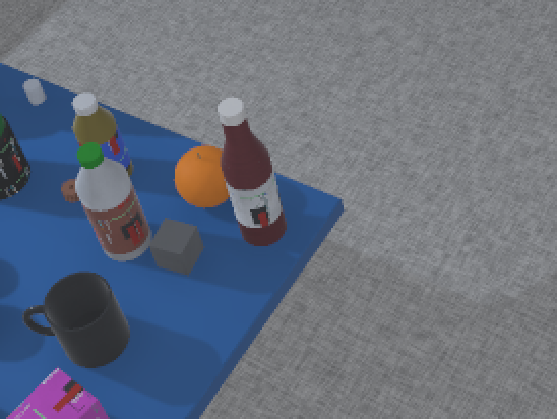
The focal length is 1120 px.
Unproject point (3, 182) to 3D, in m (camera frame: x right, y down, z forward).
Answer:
(-0.373, -0.037, 1.519)

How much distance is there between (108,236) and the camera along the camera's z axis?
1414 mm

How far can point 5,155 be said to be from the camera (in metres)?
1.49

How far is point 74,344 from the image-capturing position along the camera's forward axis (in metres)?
1.32

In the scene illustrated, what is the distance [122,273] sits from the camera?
4.732 ft

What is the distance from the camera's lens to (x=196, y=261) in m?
1.44

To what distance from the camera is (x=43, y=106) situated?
5.418 feet

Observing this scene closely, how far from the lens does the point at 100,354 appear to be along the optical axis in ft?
4.41

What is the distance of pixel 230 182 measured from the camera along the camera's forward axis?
134.2 centimetres

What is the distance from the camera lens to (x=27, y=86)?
163.9 cm
